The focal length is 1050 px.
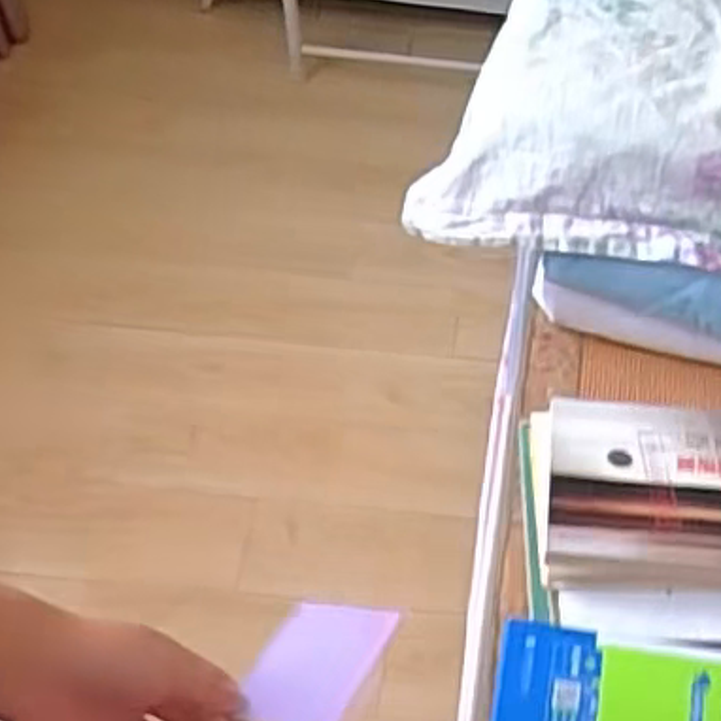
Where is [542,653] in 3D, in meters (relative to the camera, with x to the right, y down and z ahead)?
(0.124, 0.201, 0.700)

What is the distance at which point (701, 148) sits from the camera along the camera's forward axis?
0.847m

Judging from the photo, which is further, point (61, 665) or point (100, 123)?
point (100, 123)

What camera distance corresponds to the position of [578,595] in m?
0.778

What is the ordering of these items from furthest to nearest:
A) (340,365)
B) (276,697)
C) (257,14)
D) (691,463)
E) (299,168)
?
(257,14) > (299,168) > (340,365) > (691,463) > (276,697)

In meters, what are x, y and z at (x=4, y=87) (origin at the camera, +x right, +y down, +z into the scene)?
(-0.654, -0.501, 2.150)

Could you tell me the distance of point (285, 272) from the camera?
70.26 inches

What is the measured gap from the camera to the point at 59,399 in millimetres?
1592

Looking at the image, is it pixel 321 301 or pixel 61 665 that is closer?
pixel 61 665

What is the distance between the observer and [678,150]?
2.790 feet

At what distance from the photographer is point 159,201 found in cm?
199.0

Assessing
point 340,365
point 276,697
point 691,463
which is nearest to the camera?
point 276,697

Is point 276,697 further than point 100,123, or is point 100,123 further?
point 100,123

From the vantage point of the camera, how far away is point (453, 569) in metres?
1.339

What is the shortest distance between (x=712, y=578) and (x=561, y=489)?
0.131 meters

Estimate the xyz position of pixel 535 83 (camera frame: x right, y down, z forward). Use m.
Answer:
(0.150, -0.234, 0.915)

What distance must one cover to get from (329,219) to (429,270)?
0.785 feet

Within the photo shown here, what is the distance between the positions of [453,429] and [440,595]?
27.4 centimetres

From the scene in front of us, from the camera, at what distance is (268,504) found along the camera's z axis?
145.3 cm

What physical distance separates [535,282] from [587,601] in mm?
325

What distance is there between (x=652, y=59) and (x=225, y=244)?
3.516 feet

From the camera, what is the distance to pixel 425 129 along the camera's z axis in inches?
78.47

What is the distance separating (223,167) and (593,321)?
4.087 ft
